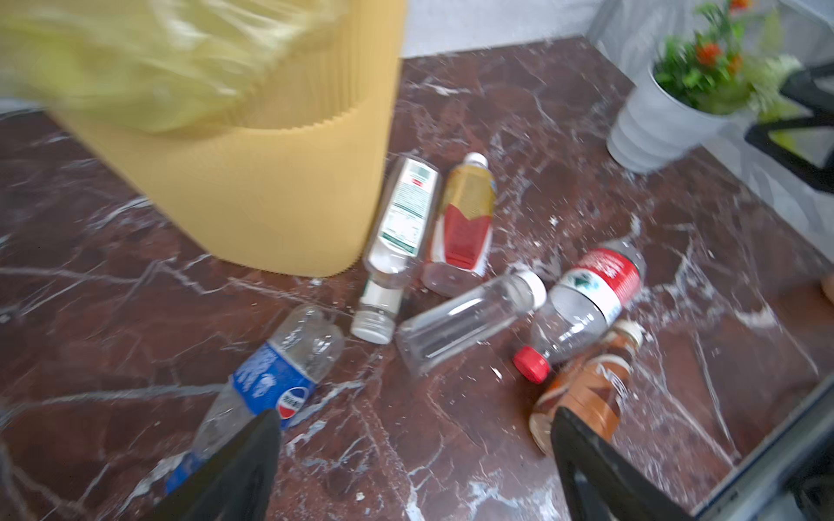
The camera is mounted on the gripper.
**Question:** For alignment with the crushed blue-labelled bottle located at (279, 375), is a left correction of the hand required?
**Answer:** yep

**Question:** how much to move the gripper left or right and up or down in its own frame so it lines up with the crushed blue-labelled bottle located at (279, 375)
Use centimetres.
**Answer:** 10.9 centimetres to the left, 9.9 centimetres down

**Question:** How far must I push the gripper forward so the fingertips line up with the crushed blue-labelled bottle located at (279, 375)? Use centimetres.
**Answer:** around 11.4 centimetres

